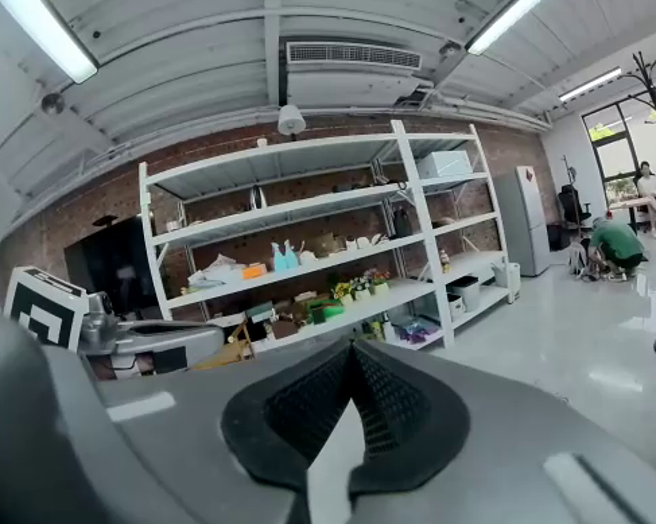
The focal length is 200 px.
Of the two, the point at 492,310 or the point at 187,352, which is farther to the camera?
the point at 492,310

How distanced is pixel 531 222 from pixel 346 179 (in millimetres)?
2396

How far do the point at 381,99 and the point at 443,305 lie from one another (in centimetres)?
216.5

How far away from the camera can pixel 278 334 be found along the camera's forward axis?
1254mm

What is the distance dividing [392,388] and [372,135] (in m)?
1.616

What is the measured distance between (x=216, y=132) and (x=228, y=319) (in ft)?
5.906

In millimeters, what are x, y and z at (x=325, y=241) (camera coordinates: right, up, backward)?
(-23, 162, -1632)

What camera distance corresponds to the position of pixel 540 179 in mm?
2696

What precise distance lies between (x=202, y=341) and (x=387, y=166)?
2270 millimetres

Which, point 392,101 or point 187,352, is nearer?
point 187,352

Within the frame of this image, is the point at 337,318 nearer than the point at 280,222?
Yes

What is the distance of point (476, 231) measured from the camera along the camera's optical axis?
7.573 ft

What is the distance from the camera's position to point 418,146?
1643 mm

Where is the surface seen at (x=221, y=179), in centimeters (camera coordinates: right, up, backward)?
(-88.7, 65.8, -153.7)

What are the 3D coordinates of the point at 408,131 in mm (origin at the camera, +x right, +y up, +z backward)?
(956, 1614, -2092)

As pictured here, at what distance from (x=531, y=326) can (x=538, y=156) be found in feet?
14.082

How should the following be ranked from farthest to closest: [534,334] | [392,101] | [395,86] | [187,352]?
[392,101]
[395,86]
[534,334]
[187,352]

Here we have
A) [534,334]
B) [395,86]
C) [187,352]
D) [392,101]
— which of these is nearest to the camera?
[187,352]

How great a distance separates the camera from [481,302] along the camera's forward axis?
5.318 ft

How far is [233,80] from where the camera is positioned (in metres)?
1.457

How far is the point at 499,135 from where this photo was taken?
8.069 feet

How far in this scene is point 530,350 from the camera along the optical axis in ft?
3.195

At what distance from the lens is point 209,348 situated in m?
0.165
